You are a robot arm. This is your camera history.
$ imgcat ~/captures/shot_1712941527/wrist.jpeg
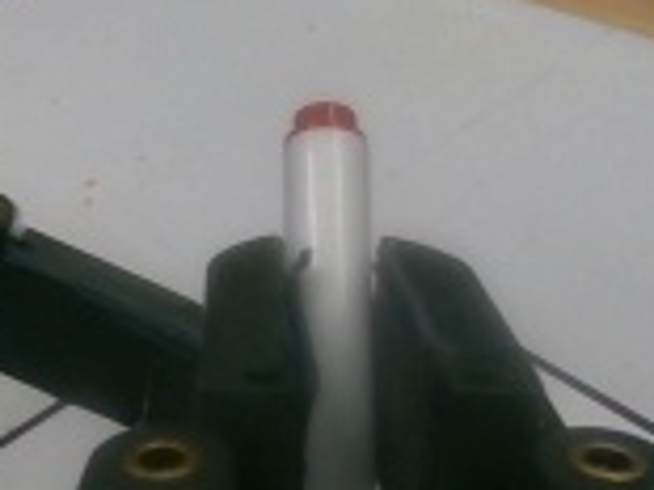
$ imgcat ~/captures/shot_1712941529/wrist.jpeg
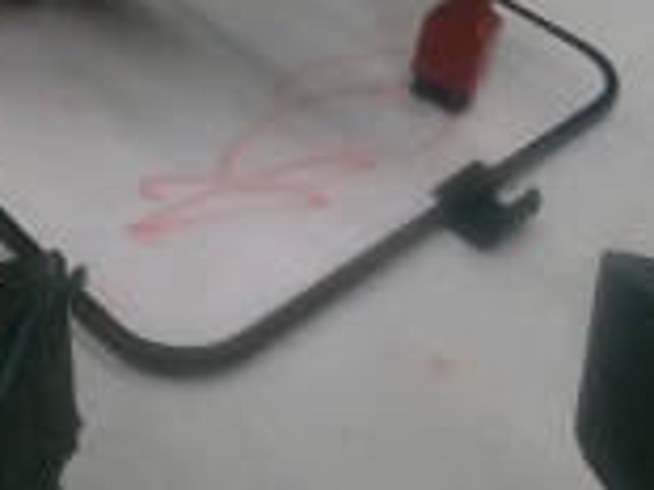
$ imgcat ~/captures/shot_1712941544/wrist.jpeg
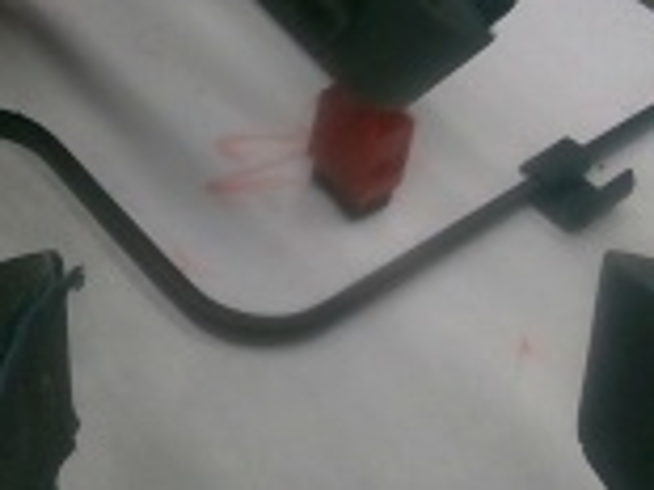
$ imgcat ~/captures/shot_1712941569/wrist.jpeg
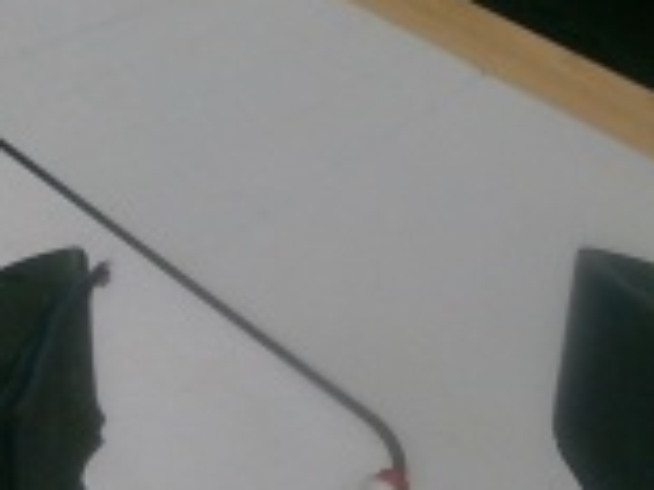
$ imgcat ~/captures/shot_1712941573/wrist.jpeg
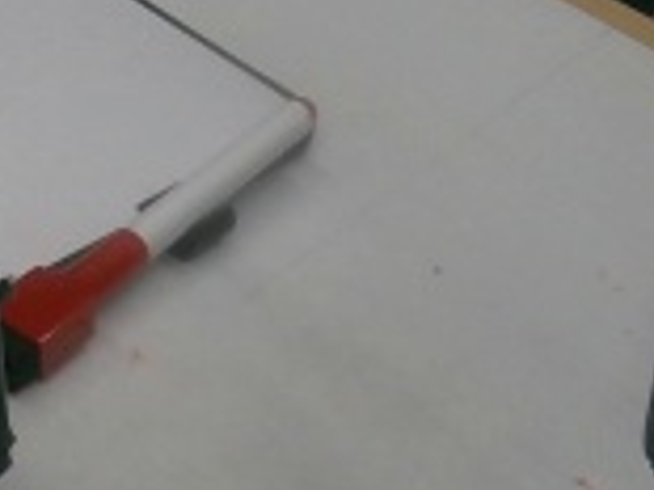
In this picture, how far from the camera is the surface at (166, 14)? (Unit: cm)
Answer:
30.2 centimeters
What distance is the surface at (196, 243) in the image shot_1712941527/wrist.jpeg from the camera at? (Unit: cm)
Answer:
31.6 centimeters
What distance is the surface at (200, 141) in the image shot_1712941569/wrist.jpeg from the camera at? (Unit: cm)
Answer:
32.4 centimeters
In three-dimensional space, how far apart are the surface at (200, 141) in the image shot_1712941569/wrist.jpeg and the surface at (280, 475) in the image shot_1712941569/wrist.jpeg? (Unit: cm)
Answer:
14.3 centimeters
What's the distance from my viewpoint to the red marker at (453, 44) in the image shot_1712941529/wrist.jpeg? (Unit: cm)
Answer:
21.7 centimeters
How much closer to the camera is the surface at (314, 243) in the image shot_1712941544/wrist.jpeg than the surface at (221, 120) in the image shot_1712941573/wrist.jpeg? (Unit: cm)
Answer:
8.7 centimeters
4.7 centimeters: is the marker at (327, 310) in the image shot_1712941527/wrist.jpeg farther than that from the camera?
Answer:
yes
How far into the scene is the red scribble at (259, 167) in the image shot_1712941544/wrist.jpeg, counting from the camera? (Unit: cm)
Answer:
18.9 centimeters
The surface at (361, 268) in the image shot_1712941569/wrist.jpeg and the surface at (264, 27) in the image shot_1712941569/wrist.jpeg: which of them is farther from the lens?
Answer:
the surface at (264, 27) in the image shot_1712941569/wrist.jpeg
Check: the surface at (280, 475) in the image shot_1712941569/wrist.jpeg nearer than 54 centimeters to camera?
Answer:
yes
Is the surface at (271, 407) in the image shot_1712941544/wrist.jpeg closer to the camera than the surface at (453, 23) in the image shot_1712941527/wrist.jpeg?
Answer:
yes
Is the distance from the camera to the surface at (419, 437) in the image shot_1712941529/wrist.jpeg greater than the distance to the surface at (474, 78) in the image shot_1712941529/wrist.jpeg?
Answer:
no
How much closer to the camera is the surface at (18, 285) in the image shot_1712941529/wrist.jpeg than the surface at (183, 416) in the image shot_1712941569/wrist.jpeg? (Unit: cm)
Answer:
13.7 centimeters
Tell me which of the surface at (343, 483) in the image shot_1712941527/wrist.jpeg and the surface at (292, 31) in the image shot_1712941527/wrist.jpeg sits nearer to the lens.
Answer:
the surface at (343, 483) in the image shot_1712941527/wrist.jpeg
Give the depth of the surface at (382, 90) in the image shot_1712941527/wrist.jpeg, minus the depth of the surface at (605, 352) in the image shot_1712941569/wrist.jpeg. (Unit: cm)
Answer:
29.6 centimeters
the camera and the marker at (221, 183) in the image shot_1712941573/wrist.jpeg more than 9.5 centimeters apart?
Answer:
yes
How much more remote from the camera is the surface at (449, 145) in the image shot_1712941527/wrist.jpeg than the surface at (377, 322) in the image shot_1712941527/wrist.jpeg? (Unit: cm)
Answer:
26.2 centimeters
